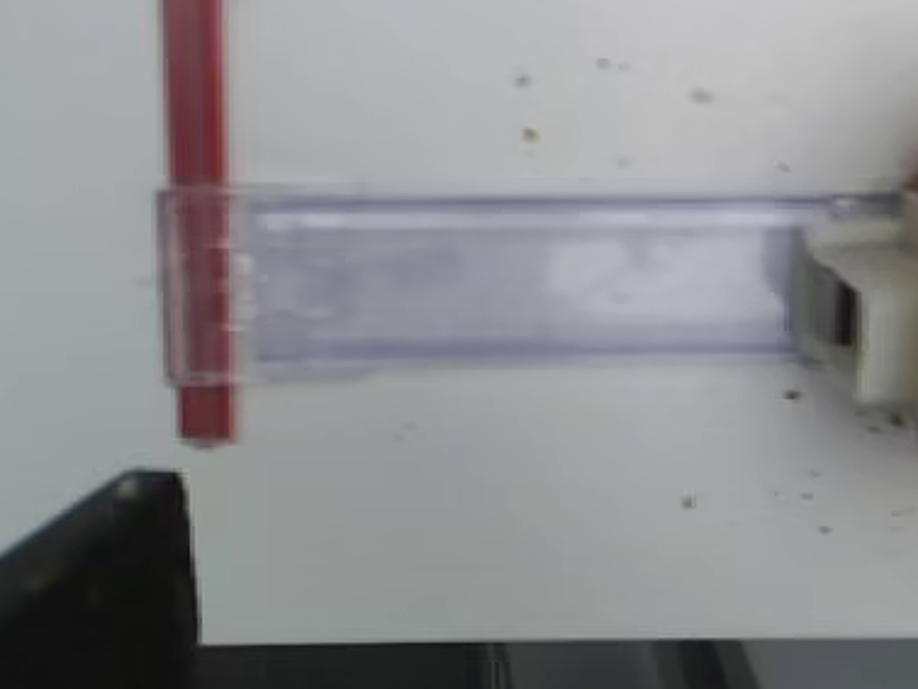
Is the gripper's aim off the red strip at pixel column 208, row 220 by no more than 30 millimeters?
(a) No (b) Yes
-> a
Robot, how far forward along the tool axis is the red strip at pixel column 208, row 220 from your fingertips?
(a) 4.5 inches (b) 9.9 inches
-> a
